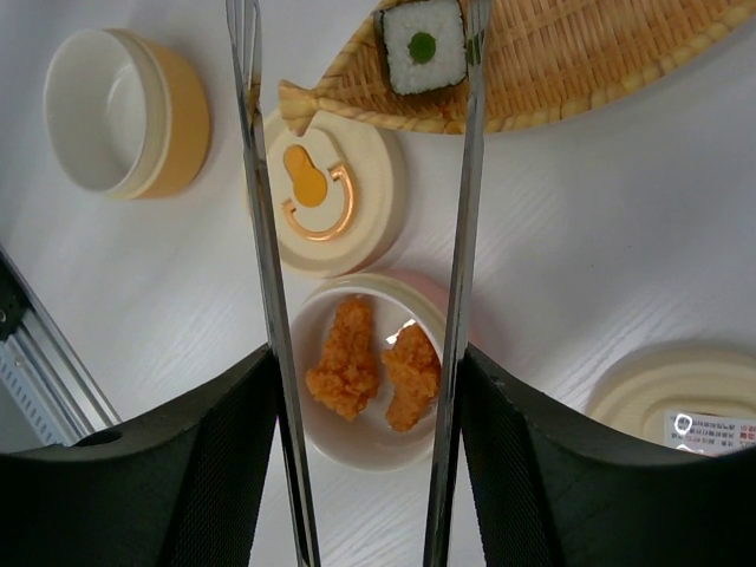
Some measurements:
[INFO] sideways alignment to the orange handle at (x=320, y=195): 3.1 centimetres to the left.
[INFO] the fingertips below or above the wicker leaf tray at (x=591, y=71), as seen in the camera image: Below.
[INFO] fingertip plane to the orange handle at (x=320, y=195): 14.9 centimetres.
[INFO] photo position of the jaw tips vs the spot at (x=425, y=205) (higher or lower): Lower.
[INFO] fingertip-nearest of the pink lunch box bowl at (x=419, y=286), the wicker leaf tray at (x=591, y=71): The pink lunch box bowl.
